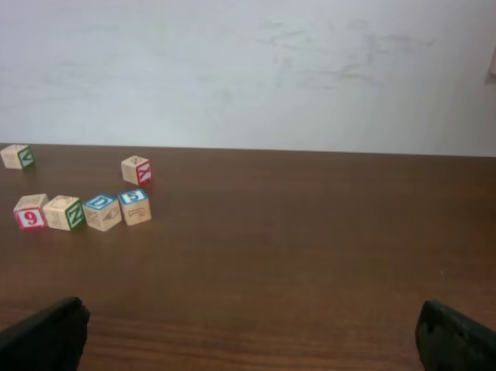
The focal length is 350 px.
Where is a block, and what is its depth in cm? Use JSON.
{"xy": [136, 210], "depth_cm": 41.9}
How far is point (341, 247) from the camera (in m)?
0.38
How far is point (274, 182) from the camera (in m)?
0.52
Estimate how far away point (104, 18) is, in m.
0.54
